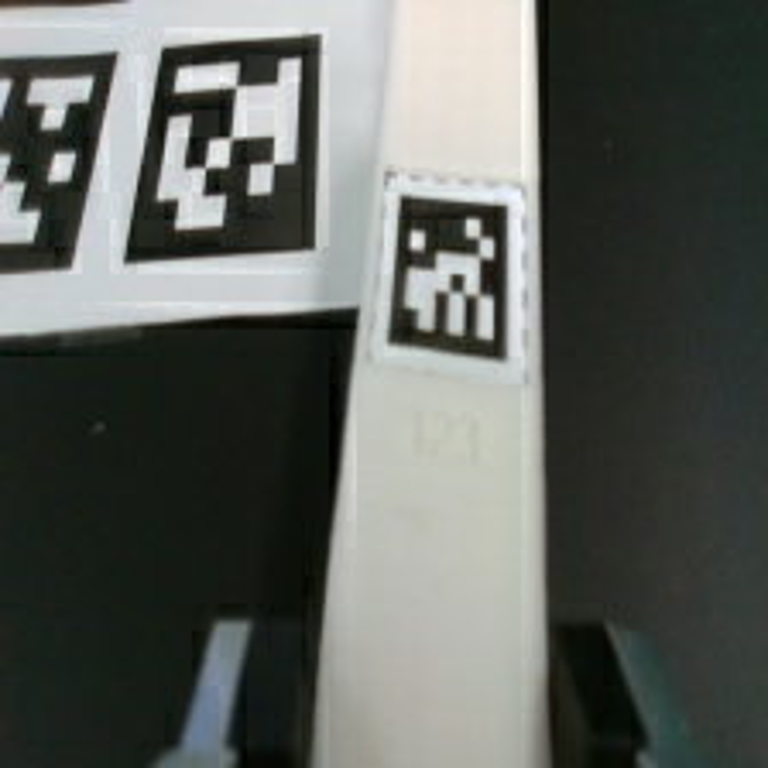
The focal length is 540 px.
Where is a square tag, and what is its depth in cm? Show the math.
Position in the image: (231, 156)
Endpoints: (145, 148), (316, 153)
Apparent size = sqrt((316 - 145)**2 + (153 - 148)**2) = 171 px
Physical size ~ 4.8 cm
Distance from the camera = focal length * physical size / apparent size = 540 * 4.8 / 171 = 15.2 cm
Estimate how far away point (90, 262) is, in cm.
13.7
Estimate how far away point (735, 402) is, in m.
0.118
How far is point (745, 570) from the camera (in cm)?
10.6
